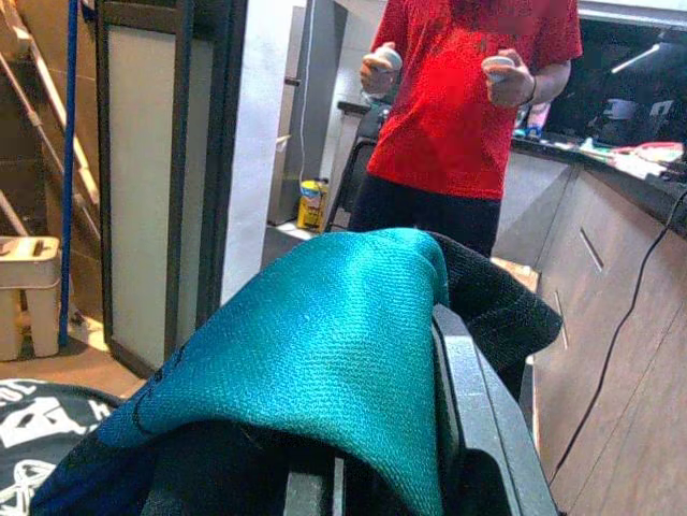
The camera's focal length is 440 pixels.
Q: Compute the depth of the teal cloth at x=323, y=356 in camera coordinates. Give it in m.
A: 0.066 meters
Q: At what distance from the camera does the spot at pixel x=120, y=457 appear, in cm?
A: 8.6 centimeters
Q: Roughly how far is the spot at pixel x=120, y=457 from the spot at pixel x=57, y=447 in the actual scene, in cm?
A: 28.2 centimeters
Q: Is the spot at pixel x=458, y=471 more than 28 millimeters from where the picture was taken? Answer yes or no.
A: Yes
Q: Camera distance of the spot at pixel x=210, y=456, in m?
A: 0.069 meters
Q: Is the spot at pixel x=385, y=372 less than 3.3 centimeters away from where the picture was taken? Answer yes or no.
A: No
